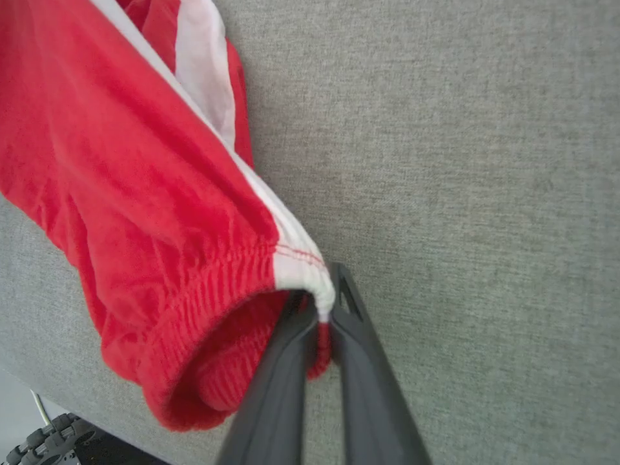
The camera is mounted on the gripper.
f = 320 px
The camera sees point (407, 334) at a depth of 128 mm.
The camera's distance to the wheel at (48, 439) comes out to 429 mm.
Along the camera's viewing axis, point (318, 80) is 155 mm out.
